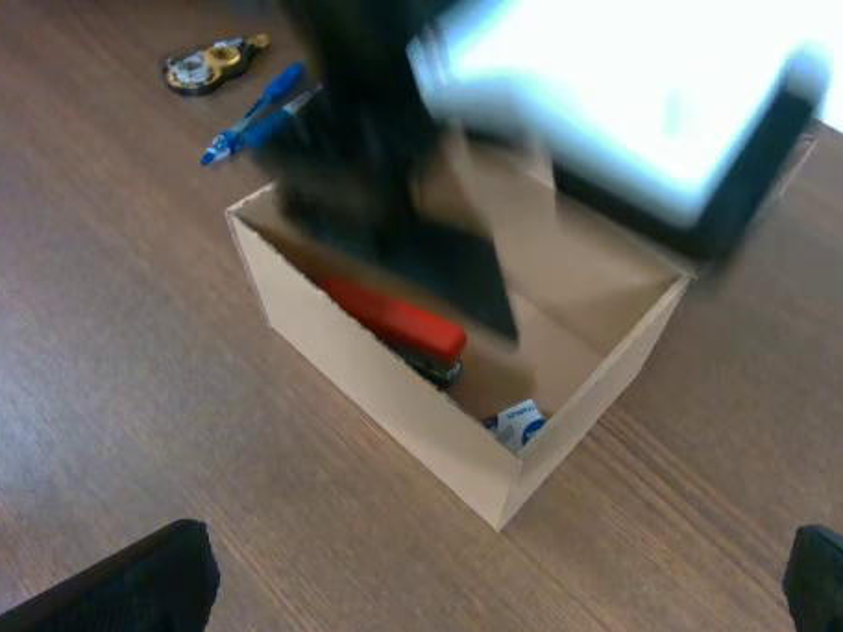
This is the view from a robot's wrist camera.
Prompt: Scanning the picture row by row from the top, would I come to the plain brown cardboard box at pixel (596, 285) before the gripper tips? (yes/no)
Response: yes

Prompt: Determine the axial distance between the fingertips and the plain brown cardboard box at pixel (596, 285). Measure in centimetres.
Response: 26.1cm

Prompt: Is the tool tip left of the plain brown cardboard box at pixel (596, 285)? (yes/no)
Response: yes

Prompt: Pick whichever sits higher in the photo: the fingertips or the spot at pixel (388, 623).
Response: the fingertips

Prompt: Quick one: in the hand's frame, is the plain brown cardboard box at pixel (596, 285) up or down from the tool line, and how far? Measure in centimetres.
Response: down 5.1cm

